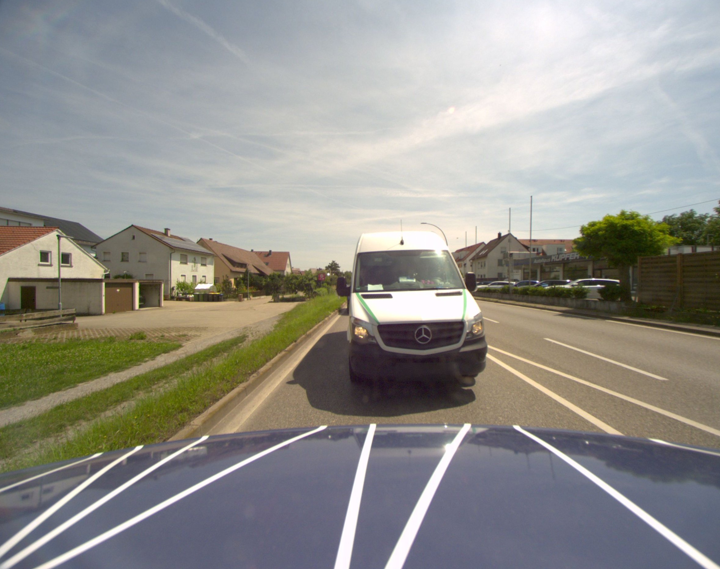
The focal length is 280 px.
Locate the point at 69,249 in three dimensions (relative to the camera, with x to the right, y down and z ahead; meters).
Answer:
(-23.60, -2.81, 24.06)

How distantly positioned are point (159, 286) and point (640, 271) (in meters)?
32.7

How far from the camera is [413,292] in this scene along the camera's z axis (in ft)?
14.7

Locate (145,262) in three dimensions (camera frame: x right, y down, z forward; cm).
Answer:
(-2654, -279, 3621)

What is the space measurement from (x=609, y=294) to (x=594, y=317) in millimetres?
1651

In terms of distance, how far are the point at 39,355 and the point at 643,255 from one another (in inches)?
812

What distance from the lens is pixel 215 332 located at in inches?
494

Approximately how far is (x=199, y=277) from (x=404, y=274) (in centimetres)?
4412

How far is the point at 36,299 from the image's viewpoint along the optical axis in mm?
20297

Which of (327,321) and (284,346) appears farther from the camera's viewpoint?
(327,321)

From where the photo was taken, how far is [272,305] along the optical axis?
94.2 ft

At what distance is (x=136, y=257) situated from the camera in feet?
118

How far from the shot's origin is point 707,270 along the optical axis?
7.72 meters

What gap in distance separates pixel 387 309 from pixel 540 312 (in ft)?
43.2

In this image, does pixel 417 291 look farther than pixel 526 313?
No

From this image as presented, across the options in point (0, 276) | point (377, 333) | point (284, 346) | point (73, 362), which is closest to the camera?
point (377, 333)

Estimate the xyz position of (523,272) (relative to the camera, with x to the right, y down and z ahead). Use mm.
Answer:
(23421, -1634, 38633)

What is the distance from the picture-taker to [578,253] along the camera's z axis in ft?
41.1

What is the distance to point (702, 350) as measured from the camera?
227 inches

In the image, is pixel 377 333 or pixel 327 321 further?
pixel 327 321

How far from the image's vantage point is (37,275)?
21.9 meters

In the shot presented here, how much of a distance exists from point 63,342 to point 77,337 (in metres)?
2.69

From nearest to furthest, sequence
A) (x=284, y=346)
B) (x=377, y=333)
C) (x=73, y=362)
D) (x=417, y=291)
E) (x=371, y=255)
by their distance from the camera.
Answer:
(x=377, y=333)
(x=417, y=291)
(x=371, y=255)
(x=284, y=346)
(x=73, y=362)
